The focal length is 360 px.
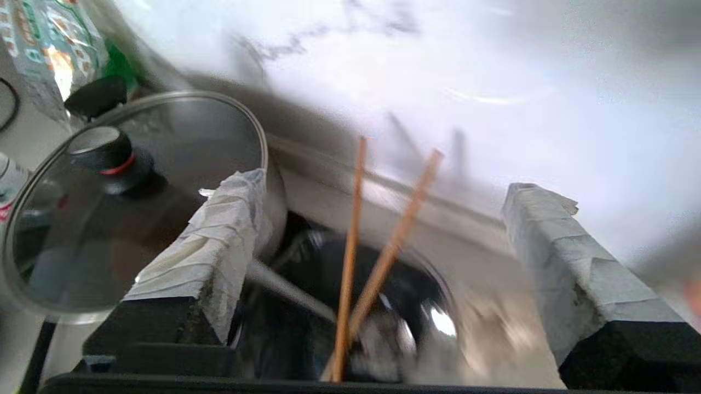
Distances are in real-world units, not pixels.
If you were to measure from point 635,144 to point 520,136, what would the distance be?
8.1cm

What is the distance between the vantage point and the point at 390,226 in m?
0.433

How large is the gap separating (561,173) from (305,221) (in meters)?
0.283

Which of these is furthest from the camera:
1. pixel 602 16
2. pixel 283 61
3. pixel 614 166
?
pixel 283 61

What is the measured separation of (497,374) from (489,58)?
27.1 cm

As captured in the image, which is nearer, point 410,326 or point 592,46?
point 592,46

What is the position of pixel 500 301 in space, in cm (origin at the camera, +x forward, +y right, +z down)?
(35.3, 14.3, 9.7)

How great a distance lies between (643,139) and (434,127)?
0.538 feet

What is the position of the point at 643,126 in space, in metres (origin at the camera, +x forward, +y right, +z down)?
(0.256, 0.207, -0.055)

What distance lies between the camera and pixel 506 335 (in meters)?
0.335

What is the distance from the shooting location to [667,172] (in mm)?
273

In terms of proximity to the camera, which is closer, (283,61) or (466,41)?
(466,41)

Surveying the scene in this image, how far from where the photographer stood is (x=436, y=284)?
0.360 m

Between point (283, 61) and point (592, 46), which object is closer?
point (592, 46)

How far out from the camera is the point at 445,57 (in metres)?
0.293

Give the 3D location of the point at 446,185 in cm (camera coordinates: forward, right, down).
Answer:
(40.1, 10.1, -1.9)

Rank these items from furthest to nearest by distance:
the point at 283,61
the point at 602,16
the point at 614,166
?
1. the point at 283,61
2. the point at 614,166
3. the point at 602,16

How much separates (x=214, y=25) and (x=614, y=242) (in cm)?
47.2

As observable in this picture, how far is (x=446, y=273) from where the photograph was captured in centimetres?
37.6

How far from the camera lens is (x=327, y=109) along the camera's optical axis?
0.402 meters

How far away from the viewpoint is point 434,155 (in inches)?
14.89

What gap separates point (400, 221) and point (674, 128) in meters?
0.259

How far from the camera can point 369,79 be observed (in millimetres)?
344
